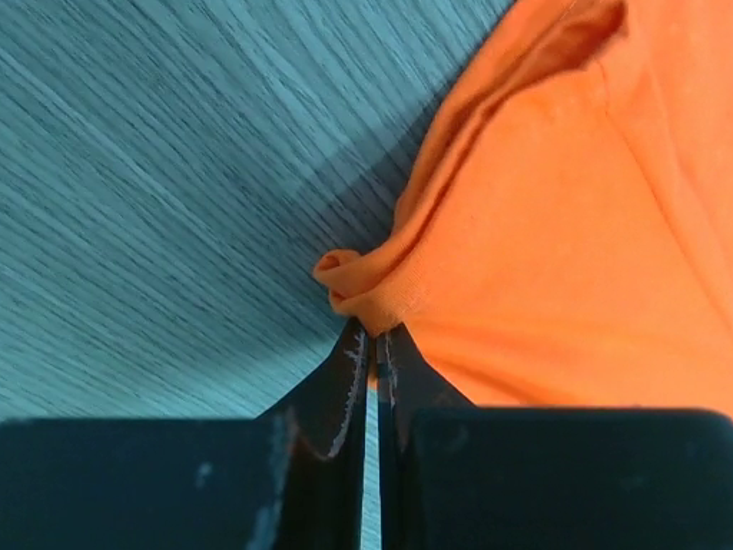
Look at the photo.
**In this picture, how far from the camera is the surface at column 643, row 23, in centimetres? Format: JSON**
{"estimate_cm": 15.6}

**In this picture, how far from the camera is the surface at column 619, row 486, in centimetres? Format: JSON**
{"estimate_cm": 3.1}

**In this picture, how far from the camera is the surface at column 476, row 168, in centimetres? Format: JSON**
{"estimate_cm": 14.6}

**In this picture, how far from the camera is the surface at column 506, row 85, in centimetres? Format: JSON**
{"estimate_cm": 14.2}

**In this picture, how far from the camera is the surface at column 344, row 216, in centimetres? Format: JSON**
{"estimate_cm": 14.0}

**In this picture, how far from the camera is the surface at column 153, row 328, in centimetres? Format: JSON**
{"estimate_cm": 13.1}

